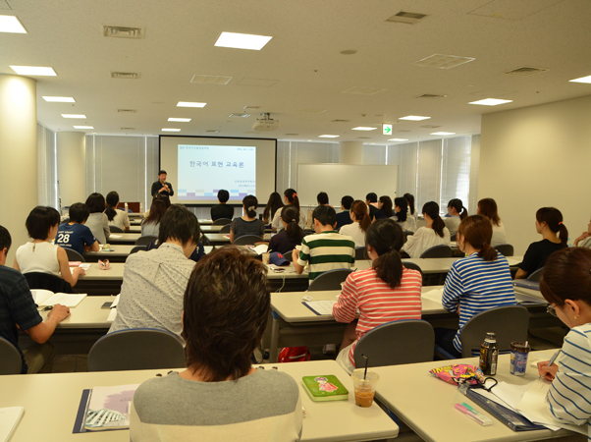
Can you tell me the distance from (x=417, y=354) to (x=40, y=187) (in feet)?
39.8

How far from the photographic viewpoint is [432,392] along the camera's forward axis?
6.06ft

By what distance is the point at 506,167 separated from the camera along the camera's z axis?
945 centimetres

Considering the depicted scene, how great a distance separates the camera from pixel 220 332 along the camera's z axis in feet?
3.61

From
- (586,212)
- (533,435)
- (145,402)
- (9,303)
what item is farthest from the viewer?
(586,212)

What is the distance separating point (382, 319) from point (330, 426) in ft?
3.35

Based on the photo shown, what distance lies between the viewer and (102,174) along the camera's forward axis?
15414 millimetres

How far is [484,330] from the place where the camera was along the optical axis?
2631mm

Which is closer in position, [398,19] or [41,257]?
[41,257]

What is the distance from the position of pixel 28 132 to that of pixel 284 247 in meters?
4.76

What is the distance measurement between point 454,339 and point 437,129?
1042 centimetres

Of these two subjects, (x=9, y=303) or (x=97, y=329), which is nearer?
(x=9, y=303)

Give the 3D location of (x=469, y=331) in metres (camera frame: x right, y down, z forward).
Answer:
(1.01, 0.64, 2.60)

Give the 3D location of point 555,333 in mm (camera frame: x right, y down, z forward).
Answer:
(2957, 1280, 5113)

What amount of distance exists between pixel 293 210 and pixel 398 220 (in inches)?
170

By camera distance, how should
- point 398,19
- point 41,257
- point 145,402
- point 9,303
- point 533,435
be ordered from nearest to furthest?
point 145,402
point 533,435
point 9,303
point 41,257
point 398,19

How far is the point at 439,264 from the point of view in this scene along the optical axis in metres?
4.89

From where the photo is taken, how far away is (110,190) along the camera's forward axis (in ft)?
50.5

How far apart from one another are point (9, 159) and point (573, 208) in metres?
9.30

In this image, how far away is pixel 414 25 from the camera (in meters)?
4.23

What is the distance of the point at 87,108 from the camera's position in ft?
31.1

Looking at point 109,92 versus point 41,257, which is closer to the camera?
point 41,257

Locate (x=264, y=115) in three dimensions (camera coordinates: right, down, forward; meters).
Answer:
(-0.69, -2.36, 10.02)
